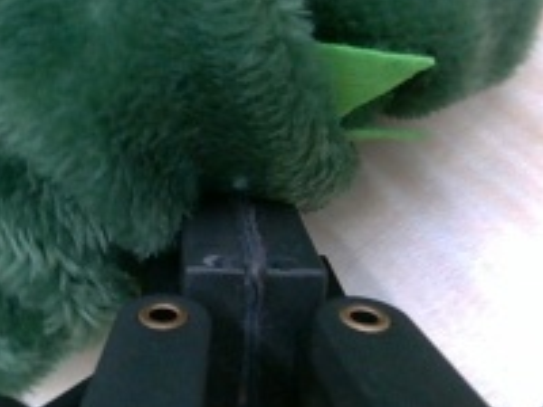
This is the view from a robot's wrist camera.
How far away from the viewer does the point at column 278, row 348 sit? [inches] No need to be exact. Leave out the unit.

3

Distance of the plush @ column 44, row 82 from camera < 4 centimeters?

No

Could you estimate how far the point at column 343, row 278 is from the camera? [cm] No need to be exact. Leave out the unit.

12

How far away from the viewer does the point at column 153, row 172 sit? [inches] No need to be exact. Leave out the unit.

3

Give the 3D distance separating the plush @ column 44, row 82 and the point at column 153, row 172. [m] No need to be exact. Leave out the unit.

0.02

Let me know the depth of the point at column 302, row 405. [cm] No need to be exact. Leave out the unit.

8

